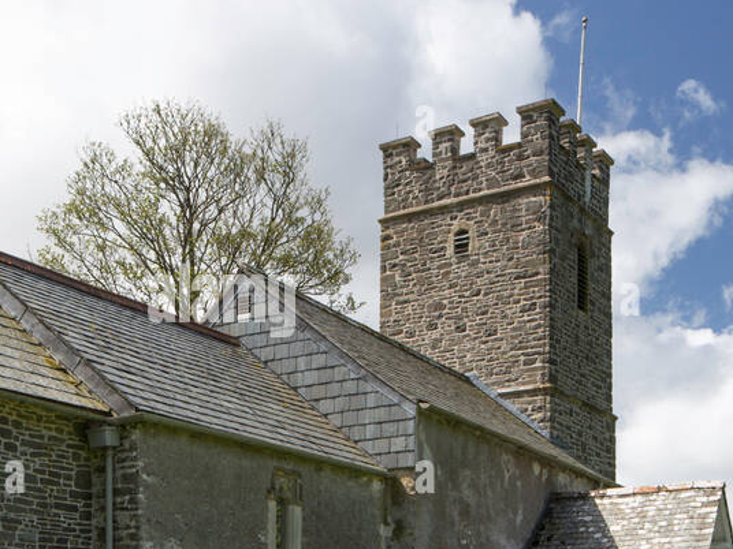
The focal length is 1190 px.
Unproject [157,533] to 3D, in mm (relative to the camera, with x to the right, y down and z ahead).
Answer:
(-2824, 3520, 15788)

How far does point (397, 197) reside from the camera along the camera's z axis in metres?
35.0

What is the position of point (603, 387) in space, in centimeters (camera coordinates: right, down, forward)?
(693, 337, 3608)

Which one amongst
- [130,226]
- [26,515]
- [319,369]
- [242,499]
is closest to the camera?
[26,515]

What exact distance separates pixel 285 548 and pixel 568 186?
1805 cm

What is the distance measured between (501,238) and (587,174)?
4171 millimetres

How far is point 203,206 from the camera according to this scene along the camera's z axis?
108 ft

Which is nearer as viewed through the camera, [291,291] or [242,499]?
[242,499]

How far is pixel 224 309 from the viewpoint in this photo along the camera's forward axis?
2555 cm

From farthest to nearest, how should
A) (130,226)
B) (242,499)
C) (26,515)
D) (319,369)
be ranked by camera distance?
(130,226) → (319,369) → (242,499) → (26,515)

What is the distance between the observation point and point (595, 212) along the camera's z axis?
36.4m

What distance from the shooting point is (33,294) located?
60.1 ft

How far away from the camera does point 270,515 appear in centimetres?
1850

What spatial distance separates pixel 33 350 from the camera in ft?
54.5

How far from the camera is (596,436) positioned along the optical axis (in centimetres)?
3537

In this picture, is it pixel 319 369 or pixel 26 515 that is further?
pixel 319 369

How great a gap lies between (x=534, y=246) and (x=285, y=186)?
23.2ft

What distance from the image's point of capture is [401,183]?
115 ft

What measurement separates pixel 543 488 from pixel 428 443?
295 inches

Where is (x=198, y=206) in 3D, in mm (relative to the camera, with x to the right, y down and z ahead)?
(-4662, -1877, 32977)

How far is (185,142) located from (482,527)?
47.0ft

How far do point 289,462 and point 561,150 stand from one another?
17.4m

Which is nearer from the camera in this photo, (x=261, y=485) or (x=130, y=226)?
(x=261, y=485)
